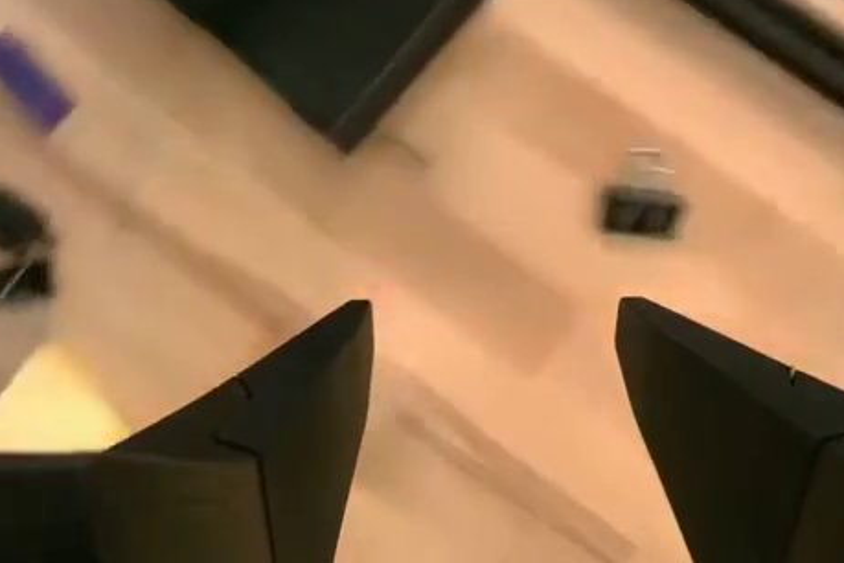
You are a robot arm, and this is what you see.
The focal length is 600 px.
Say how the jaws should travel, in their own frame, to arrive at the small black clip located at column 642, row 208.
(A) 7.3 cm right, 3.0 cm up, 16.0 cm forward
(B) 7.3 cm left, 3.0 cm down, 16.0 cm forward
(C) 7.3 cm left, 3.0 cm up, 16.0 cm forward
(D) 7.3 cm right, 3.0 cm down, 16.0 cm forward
(D) 7.3 cm right, 3.0 cm down, 16.0 cm forward
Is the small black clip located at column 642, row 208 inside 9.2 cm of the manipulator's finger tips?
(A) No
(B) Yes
(A) No
